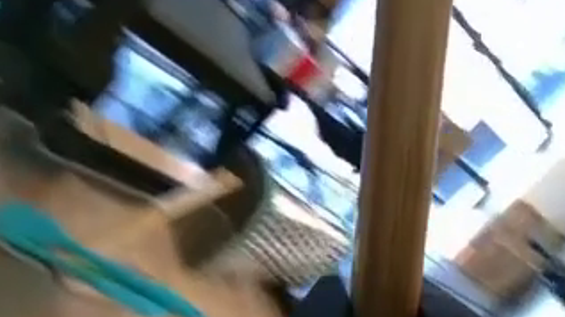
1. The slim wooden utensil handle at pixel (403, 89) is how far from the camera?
about 85 millimeters
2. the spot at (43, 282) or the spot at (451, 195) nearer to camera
the spot at (43, 282)
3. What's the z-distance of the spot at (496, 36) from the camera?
about 4351 millimeters
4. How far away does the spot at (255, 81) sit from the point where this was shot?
about 1085 millimeters
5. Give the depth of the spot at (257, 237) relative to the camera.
about 703 millimeters
